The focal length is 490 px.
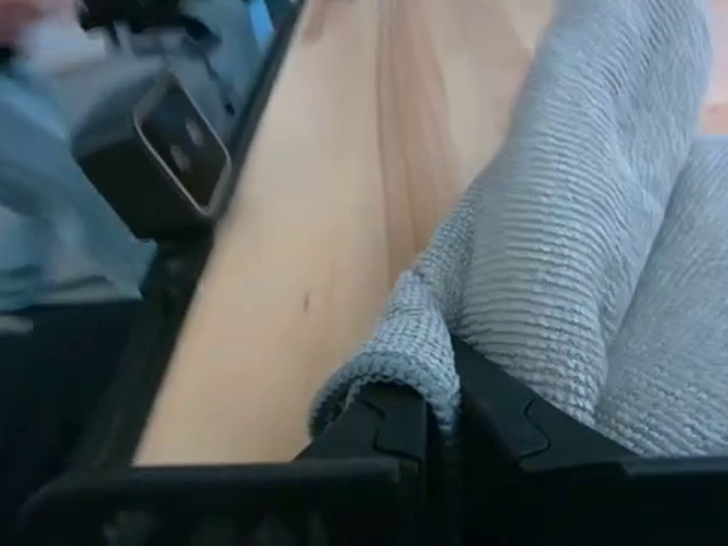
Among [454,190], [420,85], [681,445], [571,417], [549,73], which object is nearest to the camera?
[571,417]

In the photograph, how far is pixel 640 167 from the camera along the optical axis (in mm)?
126

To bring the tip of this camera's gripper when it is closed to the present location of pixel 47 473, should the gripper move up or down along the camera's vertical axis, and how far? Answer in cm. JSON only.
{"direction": "down", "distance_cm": 3.6}

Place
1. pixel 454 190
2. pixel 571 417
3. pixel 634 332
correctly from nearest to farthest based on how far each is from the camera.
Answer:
1. pixel 571 417
2. pixel 634 332
3. pixel 454 190

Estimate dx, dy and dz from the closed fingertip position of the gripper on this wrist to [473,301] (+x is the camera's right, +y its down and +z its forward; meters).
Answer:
(0.006, -0.013, -0.004)

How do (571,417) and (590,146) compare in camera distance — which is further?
(590,146)

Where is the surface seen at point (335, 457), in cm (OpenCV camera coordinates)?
(-0.3, 2.1, 5.8)

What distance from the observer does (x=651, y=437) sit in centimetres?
9.1

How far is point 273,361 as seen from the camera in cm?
14.1

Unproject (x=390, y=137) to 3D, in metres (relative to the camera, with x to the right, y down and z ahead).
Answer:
(0.012, -0.058, 0.210)

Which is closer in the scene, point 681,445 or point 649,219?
point 681,445

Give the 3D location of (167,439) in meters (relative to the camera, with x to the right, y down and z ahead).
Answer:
(-0.052, 0.044, 0.133)

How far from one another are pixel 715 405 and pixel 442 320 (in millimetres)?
56

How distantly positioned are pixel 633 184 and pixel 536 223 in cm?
3.5

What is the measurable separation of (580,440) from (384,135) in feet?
0.568

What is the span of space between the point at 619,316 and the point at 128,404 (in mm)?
134

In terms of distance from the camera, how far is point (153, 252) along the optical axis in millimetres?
192

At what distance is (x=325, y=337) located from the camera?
0.142 m

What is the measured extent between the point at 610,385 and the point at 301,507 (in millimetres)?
88

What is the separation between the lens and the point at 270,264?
6.81 inches

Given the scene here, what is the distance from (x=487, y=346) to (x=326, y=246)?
0.086 metres

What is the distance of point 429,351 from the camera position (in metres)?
0.085

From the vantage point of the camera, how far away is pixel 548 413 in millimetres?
68

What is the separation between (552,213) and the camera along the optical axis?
0.107 meters

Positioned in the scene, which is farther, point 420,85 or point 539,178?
point 420,85

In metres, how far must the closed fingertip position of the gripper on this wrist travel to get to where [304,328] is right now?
0.052

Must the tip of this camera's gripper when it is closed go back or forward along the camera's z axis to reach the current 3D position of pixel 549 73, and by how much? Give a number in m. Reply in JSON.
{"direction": "forward", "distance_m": 0.025}
